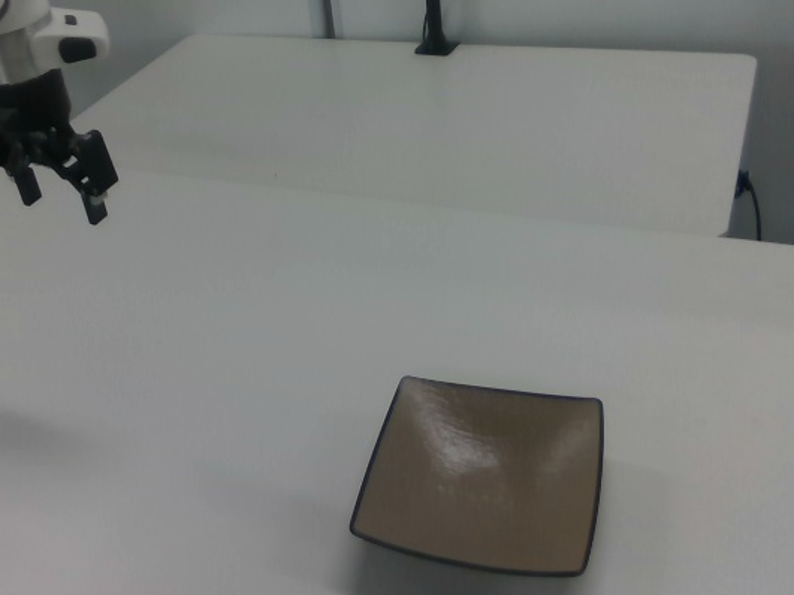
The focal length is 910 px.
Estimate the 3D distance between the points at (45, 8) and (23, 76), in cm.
6.5
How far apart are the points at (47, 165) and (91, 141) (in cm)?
6.8
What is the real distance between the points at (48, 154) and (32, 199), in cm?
10.5
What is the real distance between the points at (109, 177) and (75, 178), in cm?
3.3
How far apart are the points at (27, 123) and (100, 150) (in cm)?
7.2
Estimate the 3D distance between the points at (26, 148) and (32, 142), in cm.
1.1
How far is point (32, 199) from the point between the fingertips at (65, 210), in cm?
4.4
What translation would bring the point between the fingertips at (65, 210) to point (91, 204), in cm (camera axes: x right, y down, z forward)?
3.9, -0.5, -4.2
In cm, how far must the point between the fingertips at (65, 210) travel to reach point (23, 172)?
5.8
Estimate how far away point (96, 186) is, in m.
0.88
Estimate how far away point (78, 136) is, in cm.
87.1
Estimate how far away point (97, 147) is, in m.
0.88
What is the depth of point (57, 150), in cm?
88.2
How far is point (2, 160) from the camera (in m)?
0.95
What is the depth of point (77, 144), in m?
0.86
